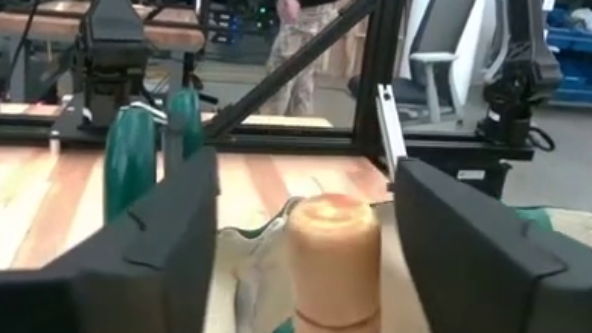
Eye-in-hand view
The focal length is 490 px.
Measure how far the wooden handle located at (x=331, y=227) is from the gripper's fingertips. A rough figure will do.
2cm.
